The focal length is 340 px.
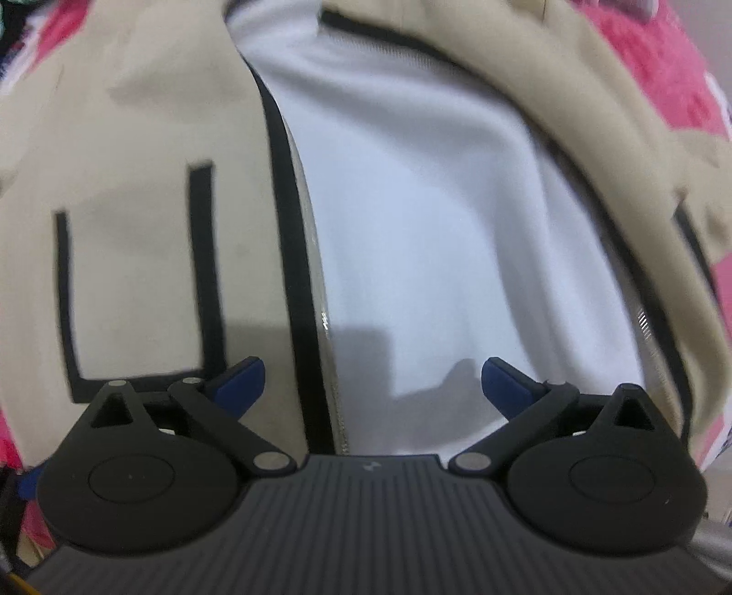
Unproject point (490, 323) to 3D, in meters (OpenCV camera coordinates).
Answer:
(0.057, 0.012, 0.156)

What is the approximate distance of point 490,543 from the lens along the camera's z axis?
3.7 centimetres

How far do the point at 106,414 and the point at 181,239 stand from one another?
0.11m

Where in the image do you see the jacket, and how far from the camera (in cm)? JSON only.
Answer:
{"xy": [128, 256], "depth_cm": 14.6}

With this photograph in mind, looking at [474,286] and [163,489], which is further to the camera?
[474,286]

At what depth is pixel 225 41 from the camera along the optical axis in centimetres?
15.3

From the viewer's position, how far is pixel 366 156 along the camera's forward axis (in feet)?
0.52

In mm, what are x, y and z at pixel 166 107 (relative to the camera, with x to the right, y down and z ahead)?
(-124, -115, 154)

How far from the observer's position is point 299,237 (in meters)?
0.16

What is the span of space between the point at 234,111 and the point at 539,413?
19.5 centimetres

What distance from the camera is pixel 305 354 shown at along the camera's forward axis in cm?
15.3

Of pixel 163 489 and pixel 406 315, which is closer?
pixel 163 489

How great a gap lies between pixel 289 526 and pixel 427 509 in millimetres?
21

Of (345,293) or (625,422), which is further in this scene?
(345,293)

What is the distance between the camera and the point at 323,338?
0.506ft

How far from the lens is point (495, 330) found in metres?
0.16

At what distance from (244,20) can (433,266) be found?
20.1cm

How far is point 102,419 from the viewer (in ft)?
0.20
